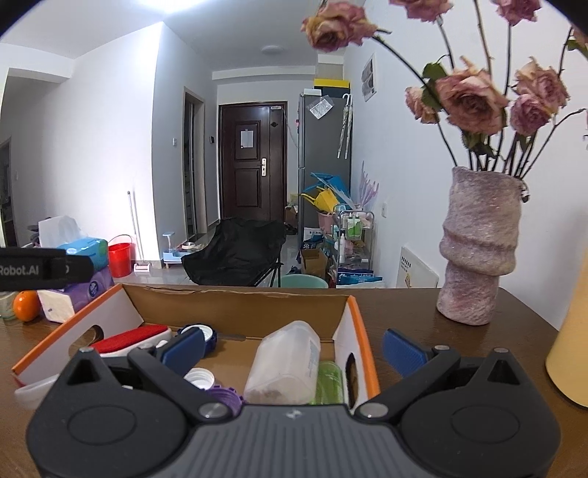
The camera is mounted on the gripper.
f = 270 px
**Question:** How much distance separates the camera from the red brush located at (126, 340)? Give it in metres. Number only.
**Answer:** 0.25

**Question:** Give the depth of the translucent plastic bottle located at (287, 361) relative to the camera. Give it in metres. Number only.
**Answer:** 0.25

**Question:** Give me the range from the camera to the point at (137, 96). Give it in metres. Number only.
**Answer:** 2.03

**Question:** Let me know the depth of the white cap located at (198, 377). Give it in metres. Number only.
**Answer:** 0.26

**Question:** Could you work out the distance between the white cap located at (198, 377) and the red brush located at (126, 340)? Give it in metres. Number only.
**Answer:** 0.09

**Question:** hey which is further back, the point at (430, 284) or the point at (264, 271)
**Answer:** point at (264, 271)

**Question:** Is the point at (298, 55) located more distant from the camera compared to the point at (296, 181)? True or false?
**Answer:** False

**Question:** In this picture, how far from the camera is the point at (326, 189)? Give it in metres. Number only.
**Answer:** 2.54

